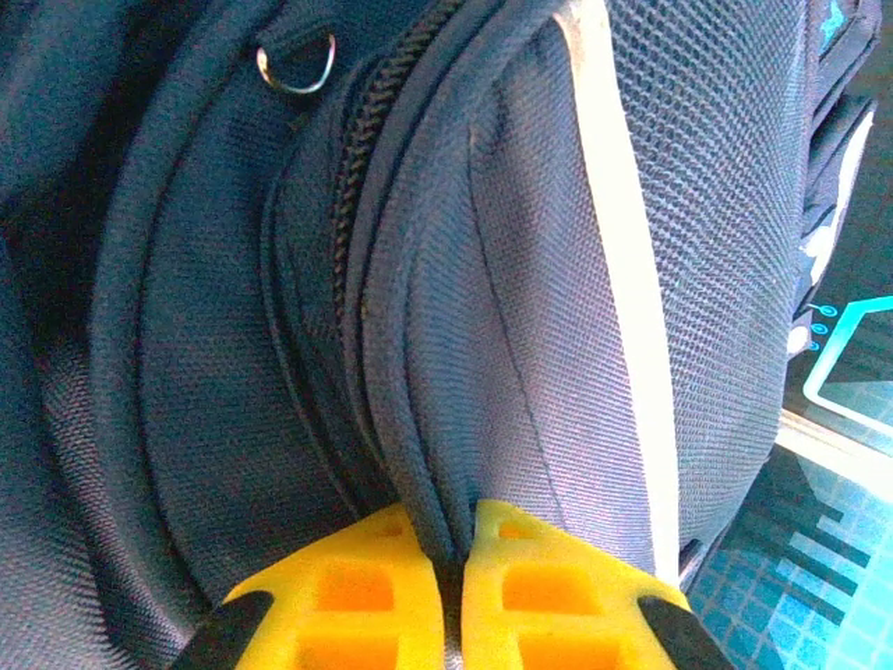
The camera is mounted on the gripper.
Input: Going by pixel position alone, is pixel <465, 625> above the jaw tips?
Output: no
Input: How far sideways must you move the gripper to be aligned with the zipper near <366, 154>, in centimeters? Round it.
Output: 1 to the left
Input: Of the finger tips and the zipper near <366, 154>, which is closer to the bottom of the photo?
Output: the finger tips
